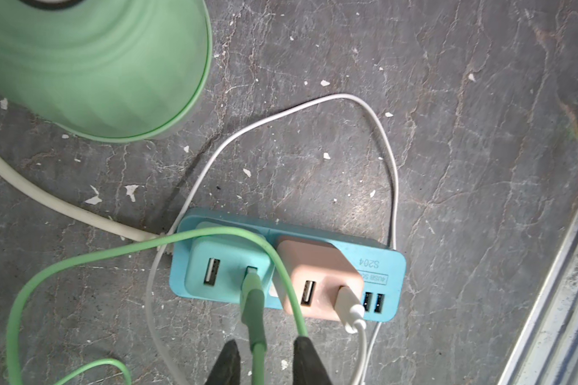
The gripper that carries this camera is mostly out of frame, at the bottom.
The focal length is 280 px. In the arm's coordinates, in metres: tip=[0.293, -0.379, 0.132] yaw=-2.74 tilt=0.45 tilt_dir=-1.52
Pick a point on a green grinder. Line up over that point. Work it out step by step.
Green grinder: at (82, 32)
Where the gripper would land: (267, 357)
Error right in the picture ≈ -0.054 m
Error up in the picture ≈ 0.096 m
Picture right, in the arm's axes = (cos(yaw), sin(yaw)) = (cos(-2.74), sin(-2.74)) = (-0.920, -0.391)
Picture up, in the arm's axes = (-sin(yaw), cos(yaw)) = (0.391, -0.920)
Move = error right · picture right + error up · picture up = -0.054 · (-0.920, -0.391) + 0.096 · (0.391, -0.920) = (0.087, -0.067) m
New position = tip + move = (0.293, -0.379) + (0.087, -0.067) = (0.380, -0.446) m
Distance to move = √(0.087² + (-0.067)²) = 0.110 m
Already lined up (within 0.02 m)? 0.110 ≥ 0.02, so no
